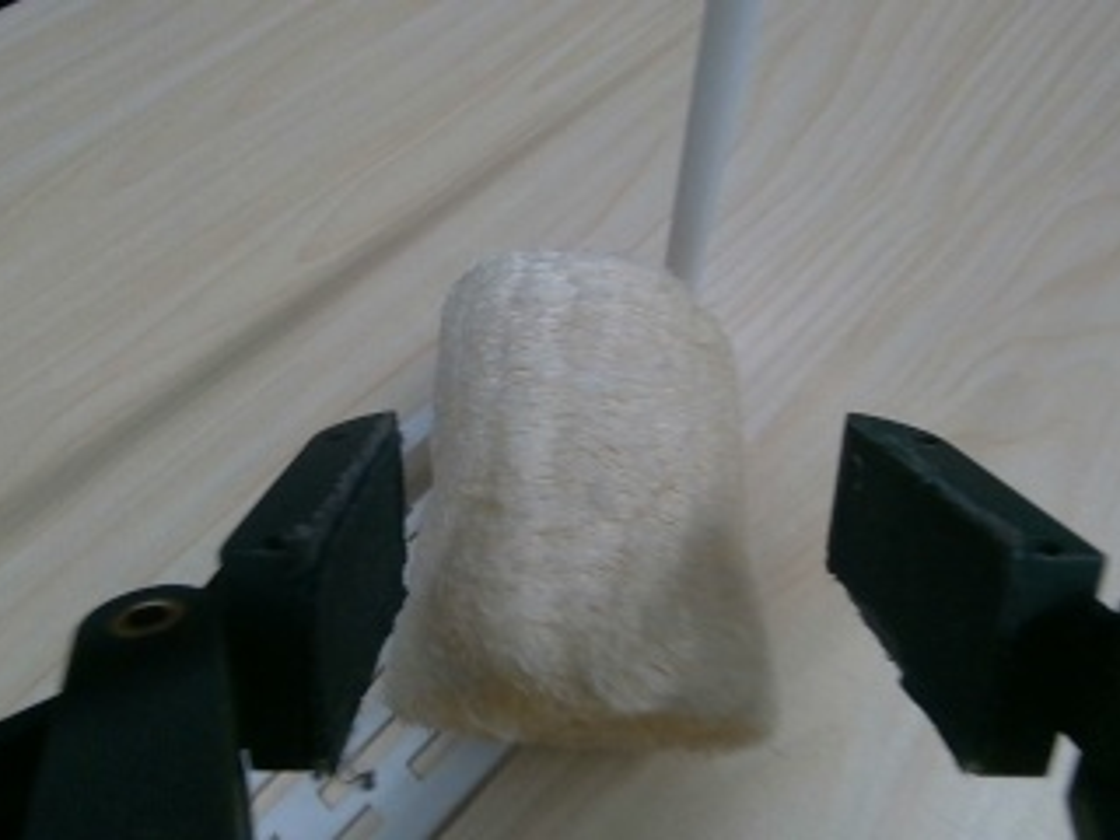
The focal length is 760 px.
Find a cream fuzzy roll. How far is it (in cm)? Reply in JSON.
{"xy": [582, 509], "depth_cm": 11.7}
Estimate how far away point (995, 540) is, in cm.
7.0
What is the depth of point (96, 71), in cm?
26.3
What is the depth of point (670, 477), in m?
0.119
